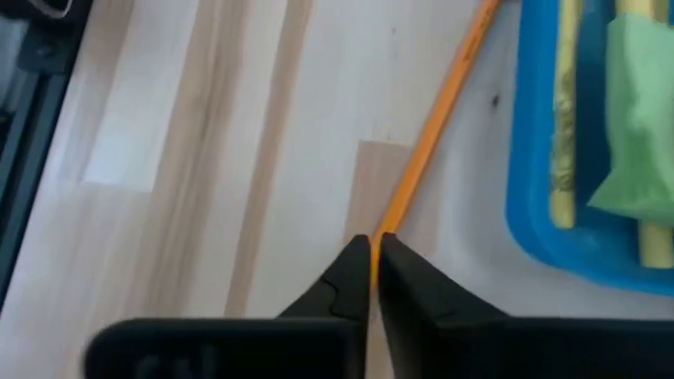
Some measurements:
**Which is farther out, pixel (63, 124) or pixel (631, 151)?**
Pixel (63, 124)

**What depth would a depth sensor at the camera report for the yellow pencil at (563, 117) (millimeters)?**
About 129 mm

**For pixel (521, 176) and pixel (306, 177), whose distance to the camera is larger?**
Pixel (306, 177)

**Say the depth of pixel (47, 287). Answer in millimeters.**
About 145 mm

